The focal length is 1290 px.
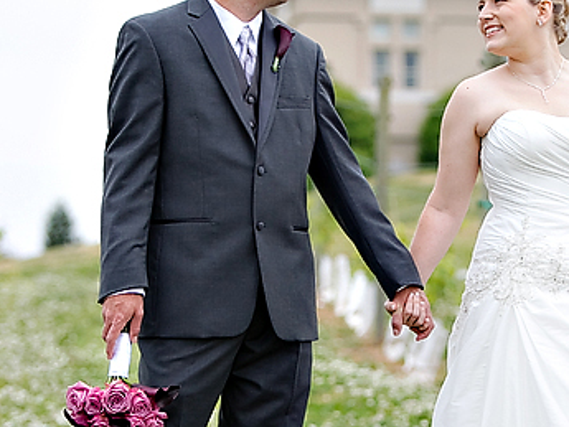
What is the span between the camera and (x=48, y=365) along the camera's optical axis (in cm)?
1157

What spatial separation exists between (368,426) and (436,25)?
2188 cm

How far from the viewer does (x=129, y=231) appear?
349cm

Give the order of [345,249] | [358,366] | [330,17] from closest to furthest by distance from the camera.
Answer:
[358,366] < [345,249] < [330,17]

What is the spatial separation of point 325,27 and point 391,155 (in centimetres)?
314

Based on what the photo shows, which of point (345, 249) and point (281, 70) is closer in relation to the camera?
point (281, 70)

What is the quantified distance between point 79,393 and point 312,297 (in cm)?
78

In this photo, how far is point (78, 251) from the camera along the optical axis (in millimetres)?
27207

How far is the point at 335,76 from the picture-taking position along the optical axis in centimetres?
2822

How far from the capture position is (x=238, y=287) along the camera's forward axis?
11.8 ft

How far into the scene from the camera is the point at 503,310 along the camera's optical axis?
156 inches

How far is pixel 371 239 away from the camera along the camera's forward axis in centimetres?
387

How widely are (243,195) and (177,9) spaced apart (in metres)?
0.56

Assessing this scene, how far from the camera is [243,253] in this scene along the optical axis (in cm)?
363

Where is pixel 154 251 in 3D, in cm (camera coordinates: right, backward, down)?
(-36, -362, 11)

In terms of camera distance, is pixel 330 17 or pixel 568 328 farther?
pixel 330 17

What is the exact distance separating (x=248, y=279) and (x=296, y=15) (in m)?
25.2

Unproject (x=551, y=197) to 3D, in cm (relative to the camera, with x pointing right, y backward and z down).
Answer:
(85, -406, -5)

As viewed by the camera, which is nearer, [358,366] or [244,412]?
[244,412]

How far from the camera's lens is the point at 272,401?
12.3ft

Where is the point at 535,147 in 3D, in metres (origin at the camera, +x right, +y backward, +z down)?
(0.78, -3.99, -0.21)

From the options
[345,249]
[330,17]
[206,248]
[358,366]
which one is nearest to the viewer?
[206,248]

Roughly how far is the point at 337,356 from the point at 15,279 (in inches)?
459
